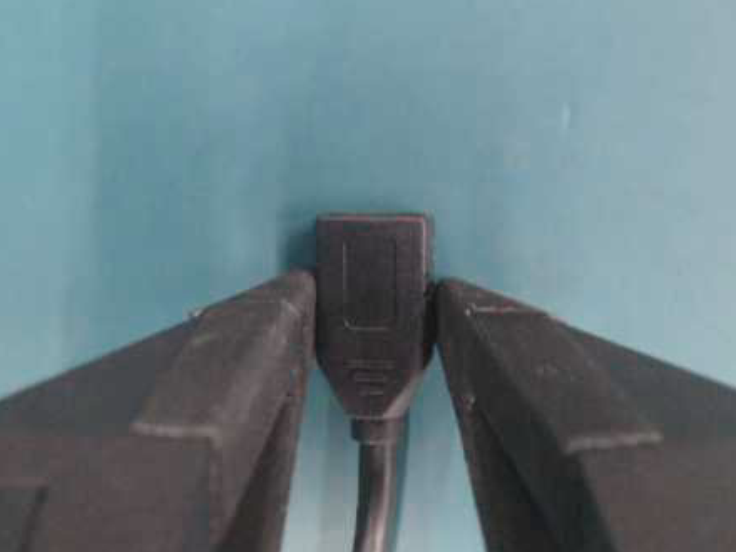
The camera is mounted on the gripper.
I'm checking: pixel 507,12 further than 0.07 m from the camera?
=> Yes.
Looking at this photo, what's the depth of pixel 71,32 (m)?
=> The camera sees pixel 71,32 at a depth of 0.164 m.
At what distance from the camera does pixel 332,134 appear (m)?
=> Pixel 332,134 is at a depth of 0.162 m.
Is pixel 116,291 less than 0.09 m away from where the picture was taken?
=> No.
I'd like the distance from the camera to pixel 32,226. Use m.
=> The depth of pixel 32,226 is 0.168 m.
Give the depth of pixel 358,44 relative to the camera. Use m.
=> From the lens, pixel 358,44 is about 0.161 m away.
How far from the camera would you say pixel 255,218 is (m)?
=> The depth of pixel 255,218 is 0.165 m.
